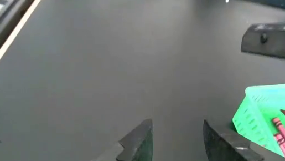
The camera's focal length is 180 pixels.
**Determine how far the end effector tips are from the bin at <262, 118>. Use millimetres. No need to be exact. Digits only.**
120

